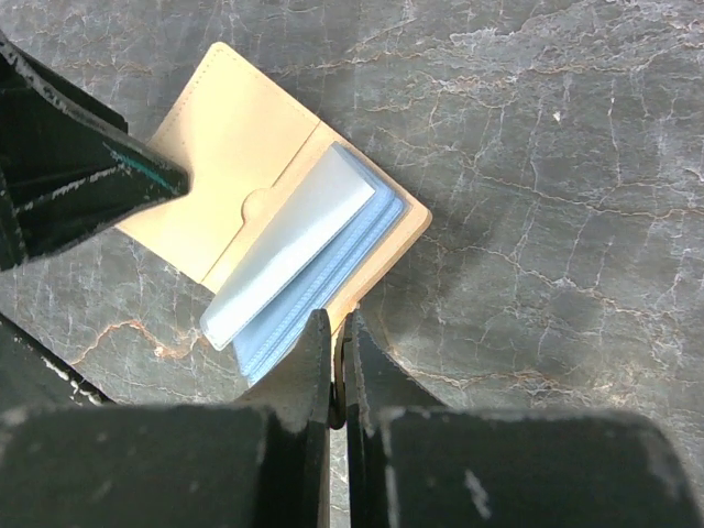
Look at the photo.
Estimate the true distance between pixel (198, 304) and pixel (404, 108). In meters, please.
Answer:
around 0.149 m
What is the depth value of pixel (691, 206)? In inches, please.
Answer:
around 6.8 in
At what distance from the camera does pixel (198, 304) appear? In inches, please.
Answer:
around 10.3 in
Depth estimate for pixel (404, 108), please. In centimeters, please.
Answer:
around 22.1 cm
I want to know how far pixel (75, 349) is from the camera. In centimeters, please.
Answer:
around 29.8 cm
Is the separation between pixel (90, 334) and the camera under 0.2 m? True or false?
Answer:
false
